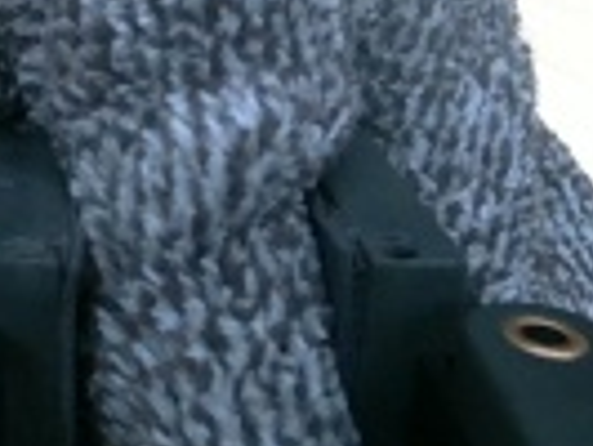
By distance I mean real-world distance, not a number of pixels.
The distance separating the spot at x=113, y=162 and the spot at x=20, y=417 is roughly 2.1 centimeters.
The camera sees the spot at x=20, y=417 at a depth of 7.2 centimeters.
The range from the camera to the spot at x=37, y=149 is 8.4 centimeters.
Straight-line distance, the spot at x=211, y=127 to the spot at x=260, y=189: 0.6 centimeters.
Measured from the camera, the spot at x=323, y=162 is 8.4 centimeters away.
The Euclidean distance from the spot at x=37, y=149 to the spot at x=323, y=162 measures 2.5 centimeters.
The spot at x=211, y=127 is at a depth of 7.6 centimeters.
